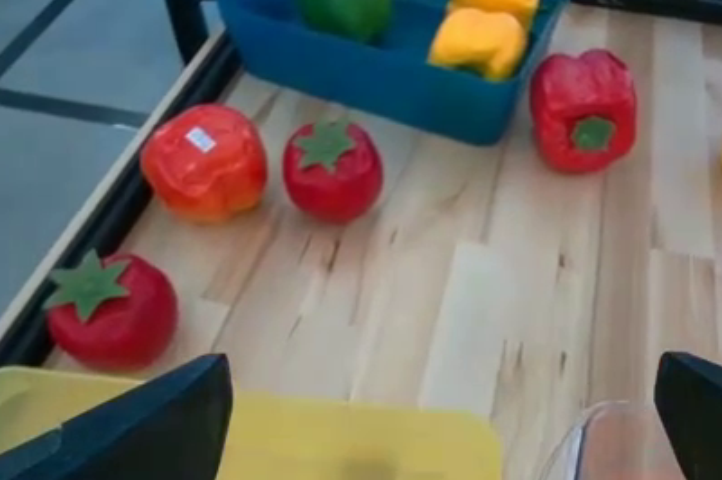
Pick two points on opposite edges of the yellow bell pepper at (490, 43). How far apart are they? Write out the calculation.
Real span ≈ 6.5 cm
Edge pixels: (439, 30), (523, 52)
Span in the image = √((523 - 439)² + (52 - 30)²) = 87 px
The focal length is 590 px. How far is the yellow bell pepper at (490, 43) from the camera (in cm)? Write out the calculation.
Depth = focal length · real span / span in the image = 590 · 6.5 / 87 = 44.1 cm
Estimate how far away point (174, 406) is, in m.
0.084
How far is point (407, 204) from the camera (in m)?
0.430
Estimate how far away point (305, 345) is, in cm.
36.5
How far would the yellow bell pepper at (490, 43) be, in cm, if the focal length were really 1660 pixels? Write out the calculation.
Depth = focal length · real span / span in the image = 1660 · 6.5 / 87 = 124.0 cm
